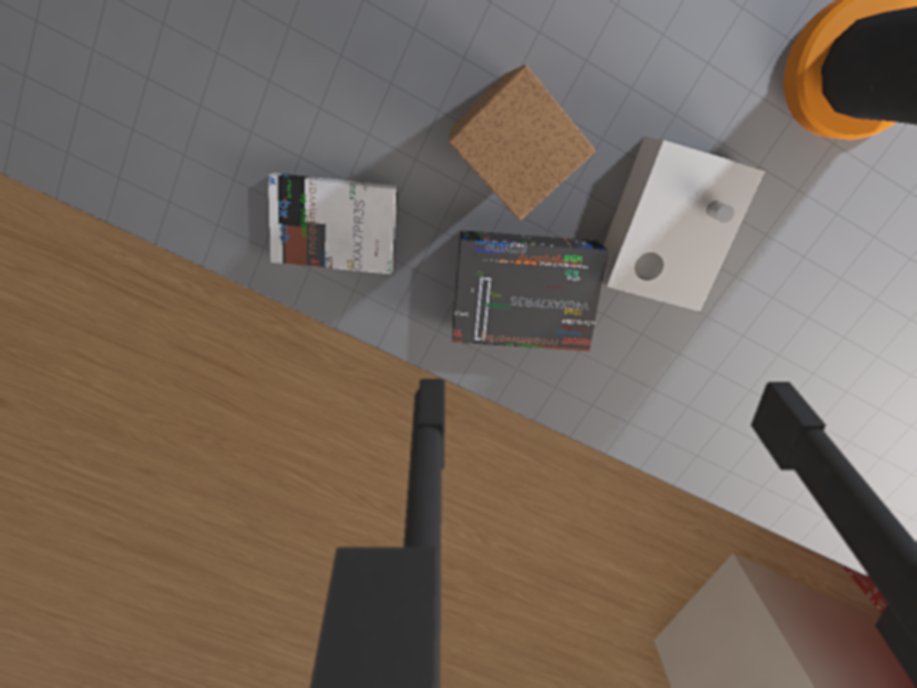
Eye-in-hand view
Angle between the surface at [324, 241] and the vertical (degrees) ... 90
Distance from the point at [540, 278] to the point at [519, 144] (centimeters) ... 14
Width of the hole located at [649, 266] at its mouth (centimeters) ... 2
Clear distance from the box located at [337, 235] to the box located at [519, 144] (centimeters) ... 5
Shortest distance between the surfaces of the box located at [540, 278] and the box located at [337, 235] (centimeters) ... 5
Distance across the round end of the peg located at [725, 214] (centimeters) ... 1
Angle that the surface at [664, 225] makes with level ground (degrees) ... 0
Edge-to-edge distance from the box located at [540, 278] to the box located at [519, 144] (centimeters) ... 3
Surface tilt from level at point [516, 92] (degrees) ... 0
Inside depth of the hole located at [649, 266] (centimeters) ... 1
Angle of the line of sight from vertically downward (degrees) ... 23
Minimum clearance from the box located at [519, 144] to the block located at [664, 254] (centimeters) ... 6
